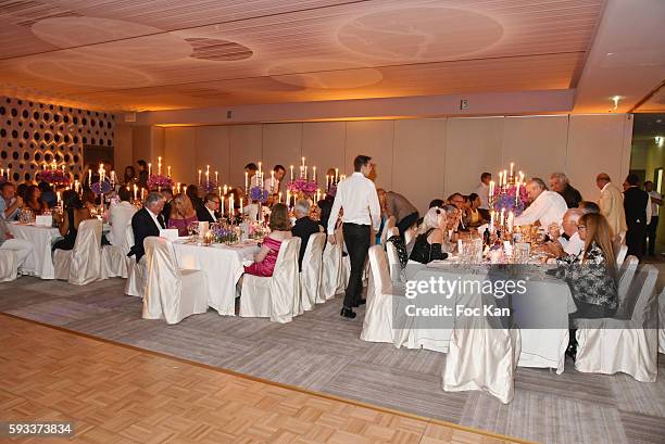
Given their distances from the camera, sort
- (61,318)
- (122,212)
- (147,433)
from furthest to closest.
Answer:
(122,212) > (61,318) > (147,433)

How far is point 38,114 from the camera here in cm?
1145

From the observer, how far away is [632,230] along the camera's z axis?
9.27 meters

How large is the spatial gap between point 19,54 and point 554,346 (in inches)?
306

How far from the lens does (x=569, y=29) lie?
5055mm

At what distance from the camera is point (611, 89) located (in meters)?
6.65

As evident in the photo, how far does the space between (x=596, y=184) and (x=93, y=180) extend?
38.4 feet

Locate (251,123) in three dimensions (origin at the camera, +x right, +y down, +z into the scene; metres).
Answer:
(-1.98, -2.42, 11.79)

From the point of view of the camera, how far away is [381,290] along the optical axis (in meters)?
4.51

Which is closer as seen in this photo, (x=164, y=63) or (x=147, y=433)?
(x=147, y=433)

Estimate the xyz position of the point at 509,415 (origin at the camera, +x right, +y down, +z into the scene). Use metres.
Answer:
(1.18, 1.29, 3.22)

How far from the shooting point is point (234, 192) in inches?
292

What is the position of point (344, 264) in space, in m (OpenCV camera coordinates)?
(0.17, 0.59, 6.67)

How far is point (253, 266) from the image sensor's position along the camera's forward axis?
5.14m

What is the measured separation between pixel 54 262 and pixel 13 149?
5909 millimetres

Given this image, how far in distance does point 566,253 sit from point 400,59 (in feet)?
11.4

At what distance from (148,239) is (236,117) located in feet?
24.0

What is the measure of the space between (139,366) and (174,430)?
43.0 inches

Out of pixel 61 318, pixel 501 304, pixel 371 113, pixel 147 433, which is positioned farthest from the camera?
pixel 371 113

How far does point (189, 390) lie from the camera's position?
11.3 feet

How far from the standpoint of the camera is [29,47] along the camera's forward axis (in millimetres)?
6426

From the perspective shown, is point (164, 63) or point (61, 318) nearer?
point (61, 318)

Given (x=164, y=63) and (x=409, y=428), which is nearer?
(x=409, y=428)
